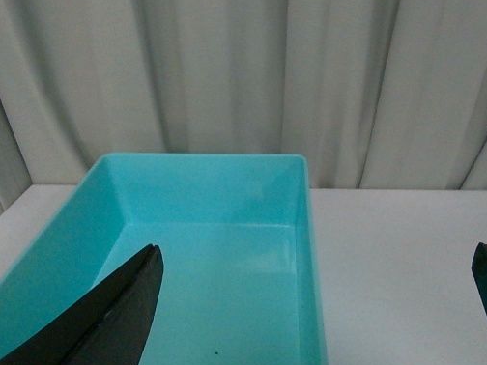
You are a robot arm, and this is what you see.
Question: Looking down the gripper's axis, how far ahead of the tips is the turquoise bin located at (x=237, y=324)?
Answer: Around 16.8 centimeters to go.

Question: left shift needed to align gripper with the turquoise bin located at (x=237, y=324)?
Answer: yep

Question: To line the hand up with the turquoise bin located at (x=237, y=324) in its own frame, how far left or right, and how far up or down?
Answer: It's 4.7 centimeters to the left and 24.8 centimeters down in the gripper's frame.

